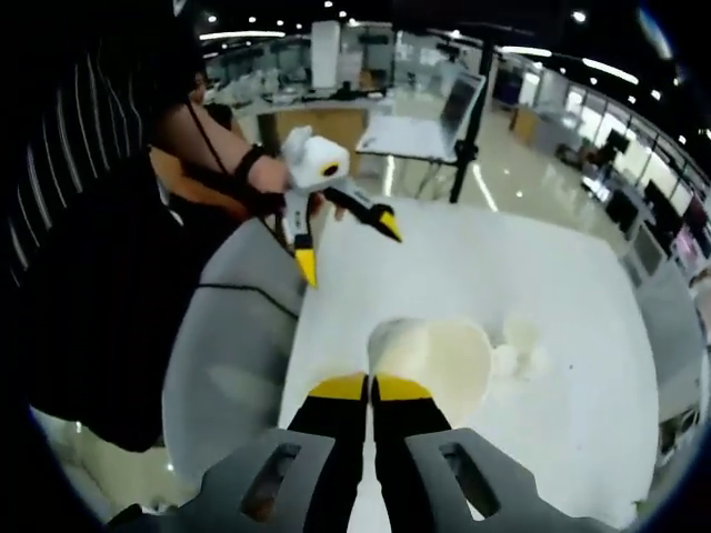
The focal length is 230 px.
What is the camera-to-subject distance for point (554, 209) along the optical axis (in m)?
2.33

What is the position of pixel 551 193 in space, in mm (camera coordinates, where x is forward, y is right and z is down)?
(2555, 2712, -1130)

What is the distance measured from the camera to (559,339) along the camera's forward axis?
15.53 inches

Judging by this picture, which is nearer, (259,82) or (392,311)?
(392,311)

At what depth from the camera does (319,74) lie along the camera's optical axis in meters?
4.42

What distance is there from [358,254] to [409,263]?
11.4cm

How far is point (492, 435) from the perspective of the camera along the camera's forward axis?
287mm

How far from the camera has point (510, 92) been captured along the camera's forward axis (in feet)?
12.00

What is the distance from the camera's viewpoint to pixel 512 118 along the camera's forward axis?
3.69 meters

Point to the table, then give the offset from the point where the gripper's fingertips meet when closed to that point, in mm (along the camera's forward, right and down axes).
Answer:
[556,288], offset (356, 495, -8)

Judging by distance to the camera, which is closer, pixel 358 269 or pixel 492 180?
pixel 358 269

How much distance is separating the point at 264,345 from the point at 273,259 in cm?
15.8

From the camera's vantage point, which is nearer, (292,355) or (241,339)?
(241,339)

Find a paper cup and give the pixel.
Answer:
[439,356]

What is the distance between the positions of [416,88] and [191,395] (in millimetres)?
6687

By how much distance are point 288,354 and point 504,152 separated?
433.7cm

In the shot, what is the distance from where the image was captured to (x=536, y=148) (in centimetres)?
359.2

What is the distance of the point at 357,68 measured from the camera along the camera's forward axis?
434.0cm

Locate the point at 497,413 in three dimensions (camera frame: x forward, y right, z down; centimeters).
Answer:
(31.3, 22.8, 25.3)
